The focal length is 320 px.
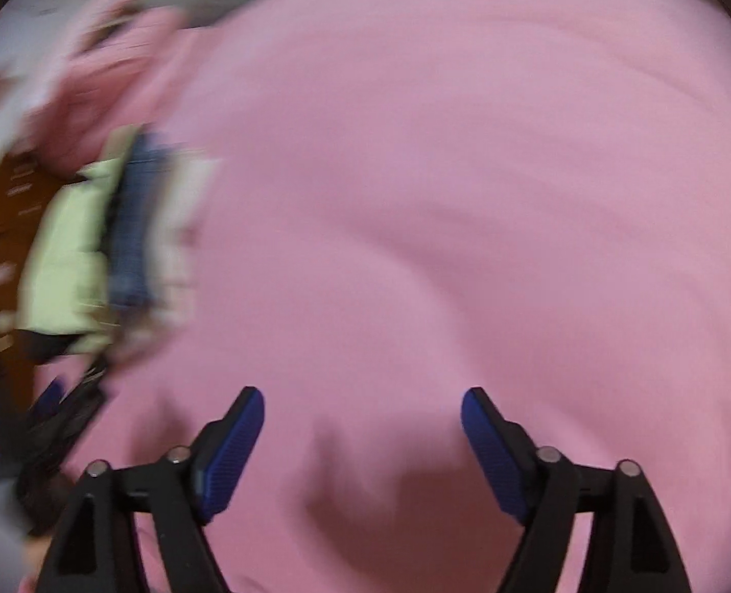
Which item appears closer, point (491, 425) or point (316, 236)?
point (491, 425)

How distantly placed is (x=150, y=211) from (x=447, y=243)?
34.2cm

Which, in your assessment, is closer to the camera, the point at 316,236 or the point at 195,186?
the point at 316,236

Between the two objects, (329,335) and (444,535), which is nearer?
(444,535)

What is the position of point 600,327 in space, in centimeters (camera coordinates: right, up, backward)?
(13.9, -1.7, -14.6)

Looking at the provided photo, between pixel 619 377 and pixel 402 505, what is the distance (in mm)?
156

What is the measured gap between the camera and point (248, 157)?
0.32m

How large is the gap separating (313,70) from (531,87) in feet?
0.89

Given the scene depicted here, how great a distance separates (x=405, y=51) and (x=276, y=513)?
1.546 ft

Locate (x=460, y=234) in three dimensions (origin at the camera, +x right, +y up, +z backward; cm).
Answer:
(6.3, 4.1, -19.8)

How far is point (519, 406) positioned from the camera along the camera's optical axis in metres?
0.16

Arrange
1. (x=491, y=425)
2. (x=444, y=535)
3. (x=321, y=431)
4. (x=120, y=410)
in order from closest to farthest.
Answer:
(x=491, y=425) < (x=444, y=535) < (x=321, y=431) < (x=120, y=410)

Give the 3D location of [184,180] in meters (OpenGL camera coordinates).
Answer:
(-0.242, 0.157, -0.348)

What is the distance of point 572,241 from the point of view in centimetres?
16.5

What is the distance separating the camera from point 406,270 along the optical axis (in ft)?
0.68

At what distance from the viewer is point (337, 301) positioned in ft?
0.73

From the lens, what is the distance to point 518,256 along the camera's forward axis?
0.586ft

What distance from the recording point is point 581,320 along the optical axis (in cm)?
15.2

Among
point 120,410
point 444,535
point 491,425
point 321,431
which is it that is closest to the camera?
point 491,425

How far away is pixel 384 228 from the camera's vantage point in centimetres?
22.3

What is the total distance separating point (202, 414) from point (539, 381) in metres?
0.28

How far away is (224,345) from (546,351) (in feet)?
0.83

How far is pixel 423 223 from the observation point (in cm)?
21.1
